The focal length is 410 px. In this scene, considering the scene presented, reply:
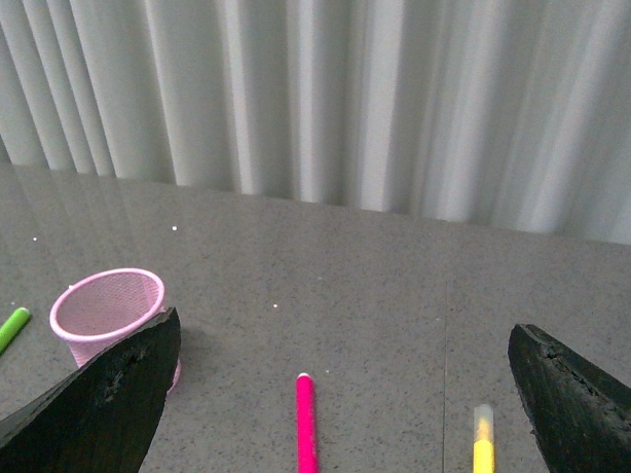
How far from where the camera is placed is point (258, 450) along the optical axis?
32.7 centimetres

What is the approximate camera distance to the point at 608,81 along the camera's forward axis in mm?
526

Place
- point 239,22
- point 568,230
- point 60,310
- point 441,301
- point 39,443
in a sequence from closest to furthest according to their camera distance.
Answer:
point 39,443
point 60,310
point 441,301
point 239,22
point 568,230

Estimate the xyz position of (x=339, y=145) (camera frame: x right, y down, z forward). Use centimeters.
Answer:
(4.0, -15.1, 68.3)

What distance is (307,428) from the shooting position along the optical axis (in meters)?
0.337

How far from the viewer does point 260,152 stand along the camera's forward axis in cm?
71.0

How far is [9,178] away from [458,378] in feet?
2.928

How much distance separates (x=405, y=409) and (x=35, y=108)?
0.841 meters

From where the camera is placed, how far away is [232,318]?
0.461 m

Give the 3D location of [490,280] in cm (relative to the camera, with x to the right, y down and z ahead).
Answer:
(22.4, 5.6, 52.4)

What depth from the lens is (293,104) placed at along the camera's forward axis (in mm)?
674

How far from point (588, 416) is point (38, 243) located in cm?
69.8

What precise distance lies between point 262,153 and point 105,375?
66.2cm

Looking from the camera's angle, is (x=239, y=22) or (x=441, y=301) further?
(x=239, y=22)

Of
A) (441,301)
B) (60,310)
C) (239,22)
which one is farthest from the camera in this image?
(239,22)

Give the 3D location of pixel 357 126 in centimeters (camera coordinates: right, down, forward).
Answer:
(6.7, -17.6, 66.1)

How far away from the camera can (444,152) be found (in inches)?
25.24

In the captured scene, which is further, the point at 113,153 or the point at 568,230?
the point at 113,153

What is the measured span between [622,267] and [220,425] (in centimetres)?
55.0

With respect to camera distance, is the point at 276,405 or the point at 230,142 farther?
the point at 230,142

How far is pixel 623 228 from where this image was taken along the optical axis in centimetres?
60.1

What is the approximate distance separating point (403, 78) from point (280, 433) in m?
0.485

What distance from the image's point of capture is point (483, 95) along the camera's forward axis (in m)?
0.568
